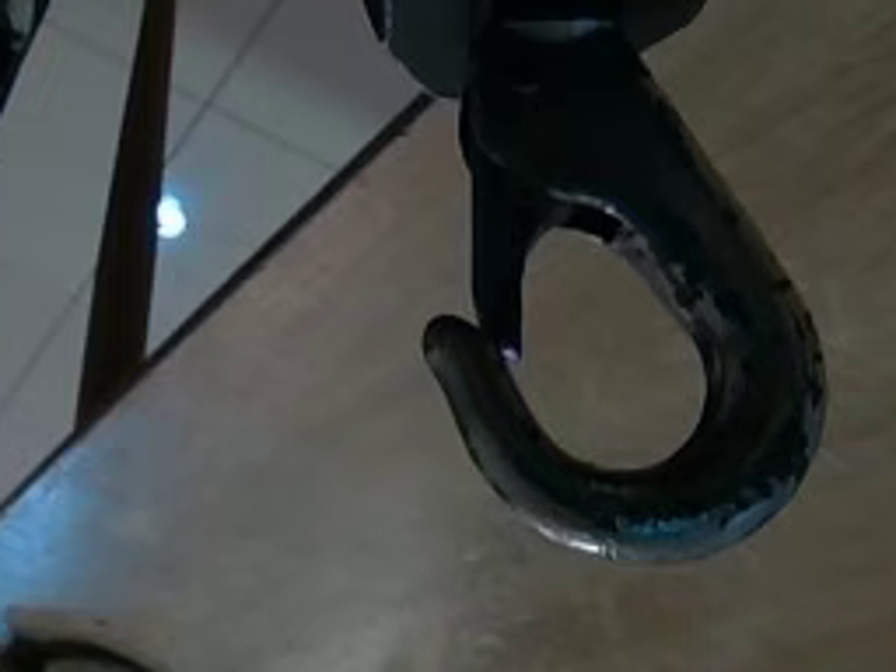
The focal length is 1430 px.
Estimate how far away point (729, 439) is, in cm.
8.2
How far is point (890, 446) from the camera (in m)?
0.329
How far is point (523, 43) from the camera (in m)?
0.091
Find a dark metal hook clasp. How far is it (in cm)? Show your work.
Location: (575, 138)
Edge pixels: (463, 101), (737, 540)
Span in the image = √((737 − 463)² + (540 − 101)²) = 517 px
Actual span ≈ 3.2 cm
Distance from the camera = focal length × actual span ÷ span in the image = 1430 × 3.2 ÷ 517 = 8.9 cm
